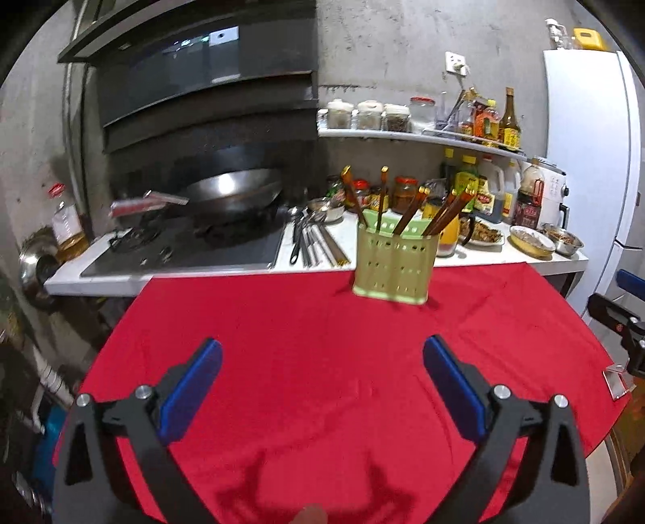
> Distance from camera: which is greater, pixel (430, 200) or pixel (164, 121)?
Comparing pixel (430, 200) with pixel (164, 121), the object at greater depth is pixel (164, 121).
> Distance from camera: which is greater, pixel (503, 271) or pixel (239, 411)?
Comparing pixel (503, 271) with pixel (239, 411), the object at greater depth is pixel (503, 271).
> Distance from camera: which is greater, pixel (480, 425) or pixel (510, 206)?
Comparing pixel (480, 425) with pixel (510, 206), the object at greater depth is pixel (510, 206).
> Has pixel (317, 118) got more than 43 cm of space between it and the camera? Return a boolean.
True
